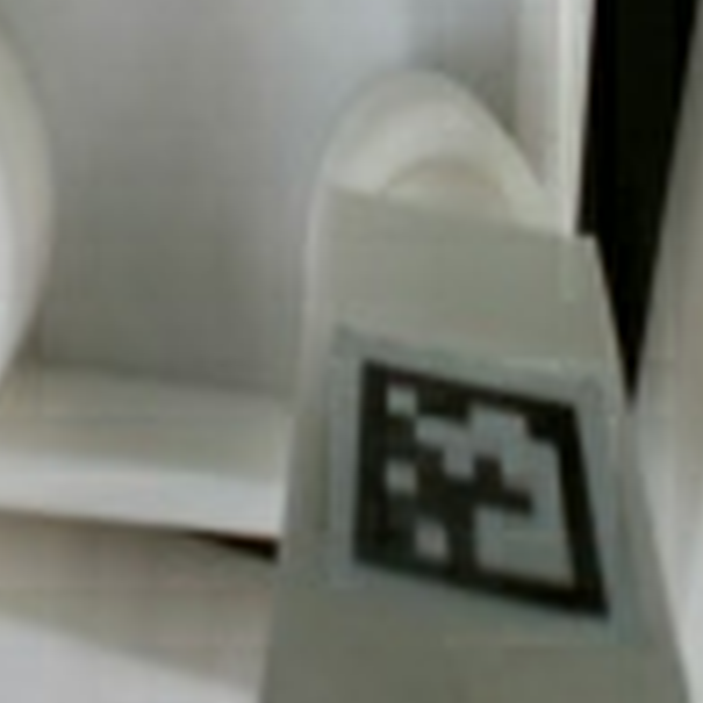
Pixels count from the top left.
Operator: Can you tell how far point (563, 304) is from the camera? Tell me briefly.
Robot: Close to 11.7 centimetres.
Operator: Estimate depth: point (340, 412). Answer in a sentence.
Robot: The depth is 10.2 centimetres.
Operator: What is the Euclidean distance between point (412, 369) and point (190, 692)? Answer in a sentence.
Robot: The distance is about 5.6 centimetres.
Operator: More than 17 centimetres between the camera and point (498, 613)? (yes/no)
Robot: no
